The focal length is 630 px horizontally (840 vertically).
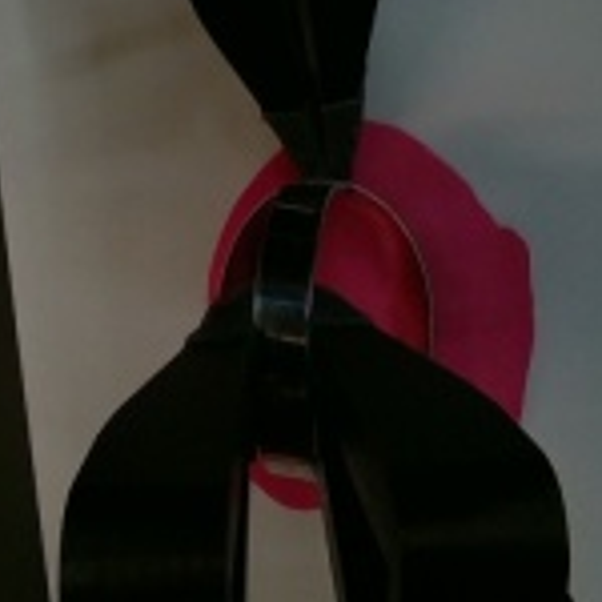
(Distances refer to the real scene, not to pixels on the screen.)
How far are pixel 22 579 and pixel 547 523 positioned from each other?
0.23 metres

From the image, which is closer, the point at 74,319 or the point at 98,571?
the point at 98,571

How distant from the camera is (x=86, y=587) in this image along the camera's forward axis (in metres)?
0.07

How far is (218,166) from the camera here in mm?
218

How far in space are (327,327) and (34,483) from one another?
0.18 m

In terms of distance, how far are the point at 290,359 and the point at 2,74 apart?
0.18 m

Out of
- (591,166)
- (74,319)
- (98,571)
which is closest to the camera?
(98,571)

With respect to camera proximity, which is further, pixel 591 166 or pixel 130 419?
pixel 591 166

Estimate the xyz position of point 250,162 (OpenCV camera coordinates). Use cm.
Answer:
(-1.8, -3.6, 21.6)

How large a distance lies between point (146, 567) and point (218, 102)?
164mm

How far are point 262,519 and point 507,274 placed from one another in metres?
0.10

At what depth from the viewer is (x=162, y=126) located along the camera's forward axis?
22.1cm

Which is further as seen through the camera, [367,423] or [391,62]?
[391,62]

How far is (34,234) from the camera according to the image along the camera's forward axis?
23.5 centimetres

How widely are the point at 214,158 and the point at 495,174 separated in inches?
3.66

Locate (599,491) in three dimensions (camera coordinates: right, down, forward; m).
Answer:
(0.091, 0.043, 0.204)

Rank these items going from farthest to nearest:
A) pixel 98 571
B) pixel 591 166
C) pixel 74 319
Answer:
pixel 74 319
pixel 591 166
pixel 98 571

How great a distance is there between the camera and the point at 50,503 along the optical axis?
0.24 metres

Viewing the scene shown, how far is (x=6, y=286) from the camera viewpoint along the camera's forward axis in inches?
9.42

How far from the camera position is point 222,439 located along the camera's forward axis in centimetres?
8.4

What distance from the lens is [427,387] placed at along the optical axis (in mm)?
95

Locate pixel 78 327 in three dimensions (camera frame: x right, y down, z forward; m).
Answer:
(-0.085, 0.008, 0.234)

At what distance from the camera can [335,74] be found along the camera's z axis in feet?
0.56
